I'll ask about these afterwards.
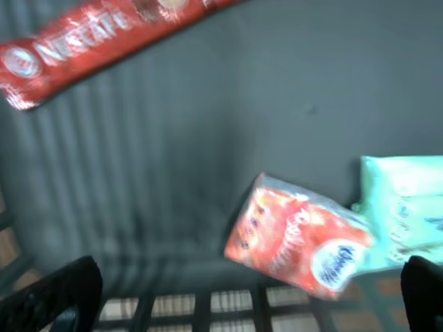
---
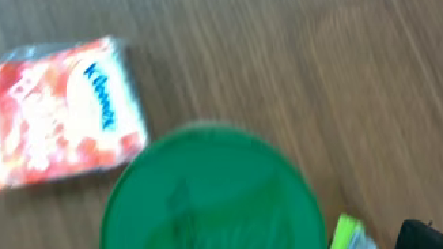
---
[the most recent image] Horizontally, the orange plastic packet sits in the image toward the left.
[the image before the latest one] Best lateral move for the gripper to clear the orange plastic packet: left.
